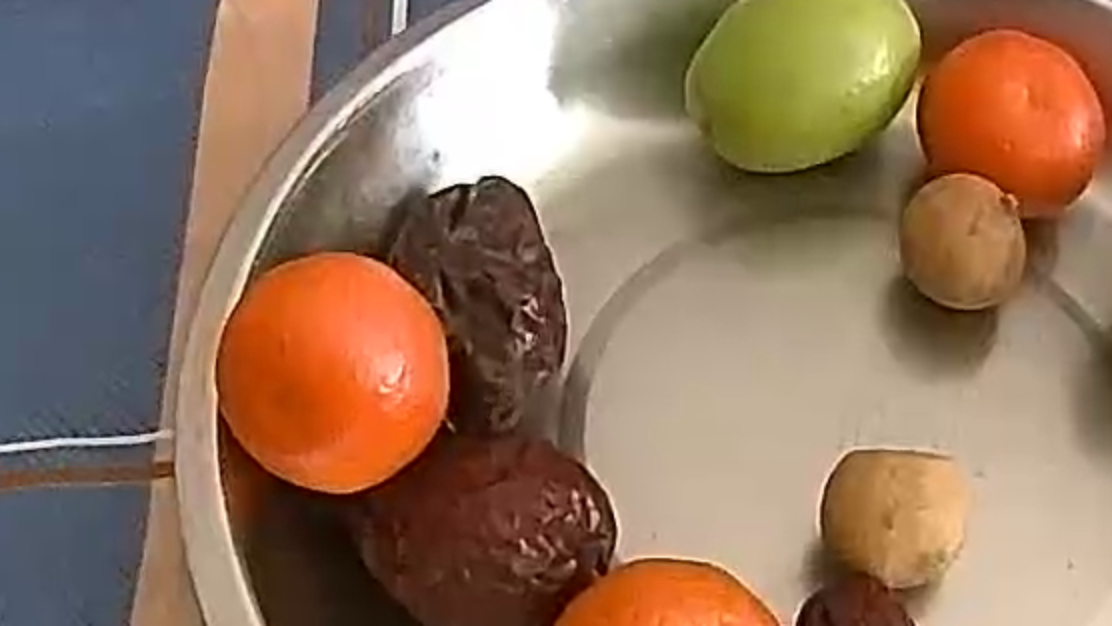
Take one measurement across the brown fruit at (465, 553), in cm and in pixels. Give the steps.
True size ≈ 3.4 cm
Endpoints: (406, 613), (565, 454)
Size in the image = √((565 - 406)² + (613 - 454)²) = 225 px
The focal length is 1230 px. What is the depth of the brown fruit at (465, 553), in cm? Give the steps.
Distance from the camera = focal length · true size / size in the image = 1230 · 3.4 / 225 = 18.6 cm
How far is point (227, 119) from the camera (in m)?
0.262
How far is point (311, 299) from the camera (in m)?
0.177
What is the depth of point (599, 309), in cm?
23.6
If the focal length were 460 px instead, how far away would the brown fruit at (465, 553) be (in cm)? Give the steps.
Distance from the camera = focal length · true size / size in the image = 460 · 3.4 / 225 = 7.0 cm
